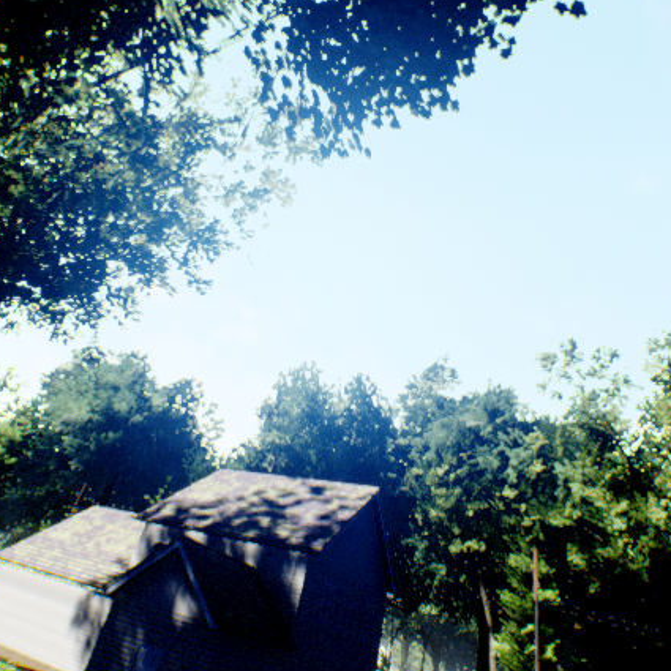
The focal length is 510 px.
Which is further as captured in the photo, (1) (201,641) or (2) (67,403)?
(2) (67,403)

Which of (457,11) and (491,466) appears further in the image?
(491,466)

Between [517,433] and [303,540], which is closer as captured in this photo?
[303,540]

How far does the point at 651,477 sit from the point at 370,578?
53.3 feet

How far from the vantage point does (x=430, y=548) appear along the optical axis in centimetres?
6490

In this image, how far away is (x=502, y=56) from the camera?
11000 mm

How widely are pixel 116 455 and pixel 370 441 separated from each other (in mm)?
39334

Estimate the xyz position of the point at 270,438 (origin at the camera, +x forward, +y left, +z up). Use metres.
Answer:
(61.86, 7.68, -11.75)

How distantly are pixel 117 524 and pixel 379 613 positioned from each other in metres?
17.3

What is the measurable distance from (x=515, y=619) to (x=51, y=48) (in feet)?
187

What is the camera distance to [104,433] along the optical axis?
72046 millimetres

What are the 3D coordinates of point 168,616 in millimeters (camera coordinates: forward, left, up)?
(19744, 6058, -9983)

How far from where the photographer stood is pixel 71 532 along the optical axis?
3392cm

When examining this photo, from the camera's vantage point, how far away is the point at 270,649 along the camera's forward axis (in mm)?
21371

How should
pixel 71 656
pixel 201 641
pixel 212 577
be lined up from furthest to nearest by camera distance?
1. pixel 71 656
2. pixel 212 577
3. pixel 201 641

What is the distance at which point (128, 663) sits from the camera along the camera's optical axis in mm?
19436

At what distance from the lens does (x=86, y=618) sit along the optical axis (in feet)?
89.2

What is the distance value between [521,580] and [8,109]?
5554 centimetres

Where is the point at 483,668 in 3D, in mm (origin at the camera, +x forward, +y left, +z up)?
(62641, -16736, -37006)

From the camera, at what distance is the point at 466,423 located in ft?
214

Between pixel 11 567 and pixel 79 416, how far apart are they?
44.9 m

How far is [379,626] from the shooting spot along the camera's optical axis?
30682 mm

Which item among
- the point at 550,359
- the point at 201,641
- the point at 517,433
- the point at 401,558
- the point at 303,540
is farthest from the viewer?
the point at 401,558
